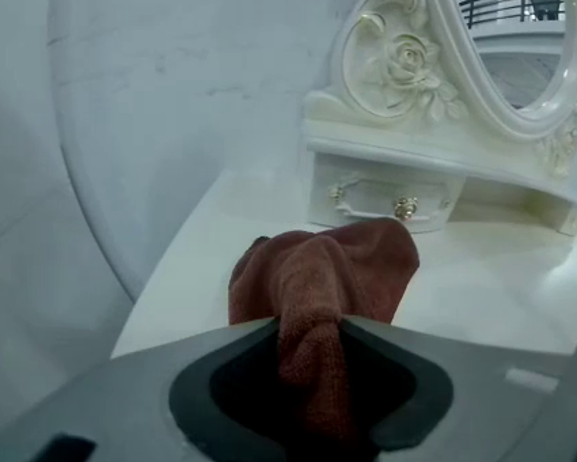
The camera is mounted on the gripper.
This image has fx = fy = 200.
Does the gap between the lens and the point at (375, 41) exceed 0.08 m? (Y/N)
Y
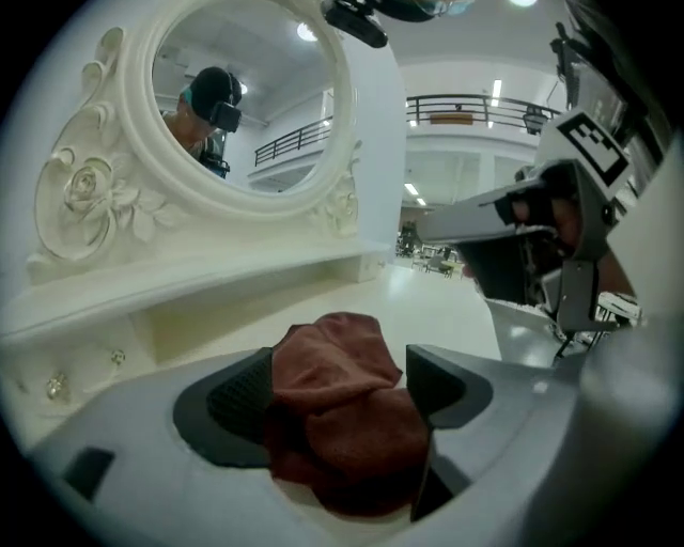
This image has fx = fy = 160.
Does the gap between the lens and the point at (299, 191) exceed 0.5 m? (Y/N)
N
